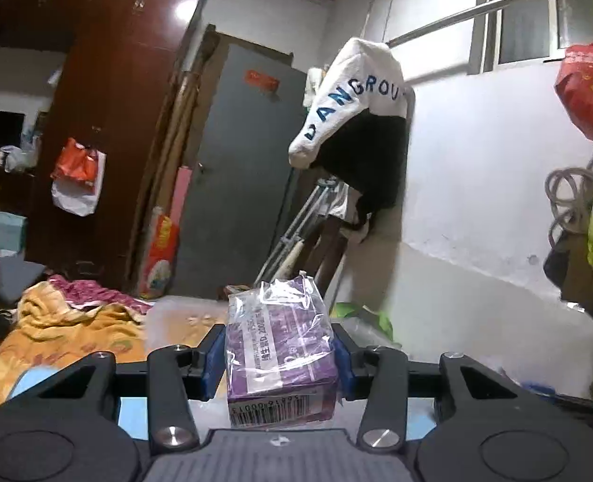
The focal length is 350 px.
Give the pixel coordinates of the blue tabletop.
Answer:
[41,378]

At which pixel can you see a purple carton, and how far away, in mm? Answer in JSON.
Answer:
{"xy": [281, 354], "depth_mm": 131}

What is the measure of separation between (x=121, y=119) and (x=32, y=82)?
3.597 feet

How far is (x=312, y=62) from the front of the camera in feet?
8.896

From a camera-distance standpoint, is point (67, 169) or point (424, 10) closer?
point (424, 10)

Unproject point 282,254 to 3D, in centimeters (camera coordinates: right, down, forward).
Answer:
(-7.5, 7.6, 194.2)

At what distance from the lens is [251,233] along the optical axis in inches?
106.88

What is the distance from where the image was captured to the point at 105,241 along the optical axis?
205.4cm

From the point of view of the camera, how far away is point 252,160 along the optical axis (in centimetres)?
259.2

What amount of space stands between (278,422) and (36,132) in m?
2.836

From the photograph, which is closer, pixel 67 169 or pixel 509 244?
pixel 509 244

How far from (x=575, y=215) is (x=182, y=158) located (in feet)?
8.192

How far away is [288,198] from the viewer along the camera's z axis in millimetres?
2768

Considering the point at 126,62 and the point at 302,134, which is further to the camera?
the point at 126,62

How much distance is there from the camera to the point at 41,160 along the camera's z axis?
5.904 ft

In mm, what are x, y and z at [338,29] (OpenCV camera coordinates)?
(344, -1633, 2344)

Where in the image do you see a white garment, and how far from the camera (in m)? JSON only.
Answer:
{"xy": [352, 100], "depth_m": 1.162}

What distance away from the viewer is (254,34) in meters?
2.536

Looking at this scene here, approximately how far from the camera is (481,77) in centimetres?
100.8

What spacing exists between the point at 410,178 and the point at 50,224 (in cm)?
214.1
